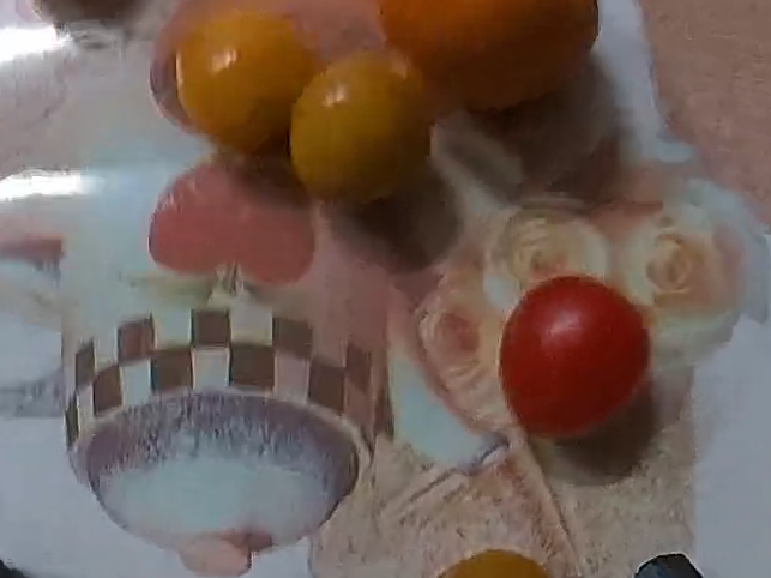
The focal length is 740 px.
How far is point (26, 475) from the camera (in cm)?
11.3
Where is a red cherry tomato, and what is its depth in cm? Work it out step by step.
Location: (573, 353)
Opposite edges: (574, 276), (574, 437)
Apparent size = 437 - 276 = 161 px
Physical size ≈ 2.3 cm
Distance from the camera = focal length · physical size / apparent size = 740 · 2.3 / 161 = 10.6 cm
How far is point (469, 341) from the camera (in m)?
0.12
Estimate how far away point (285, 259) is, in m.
0.12
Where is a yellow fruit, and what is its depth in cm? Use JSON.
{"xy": [247, 66], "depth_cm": 10.4}
